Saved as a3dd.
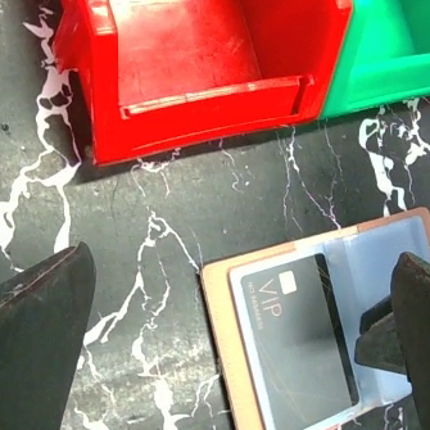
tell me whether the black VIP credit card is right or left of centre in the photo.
right
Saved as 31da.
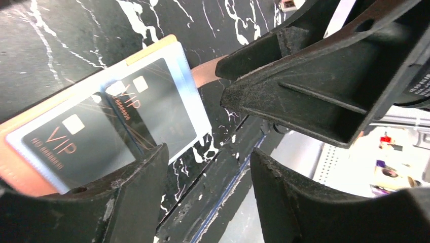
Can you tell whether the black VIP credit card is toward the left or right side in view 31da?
left
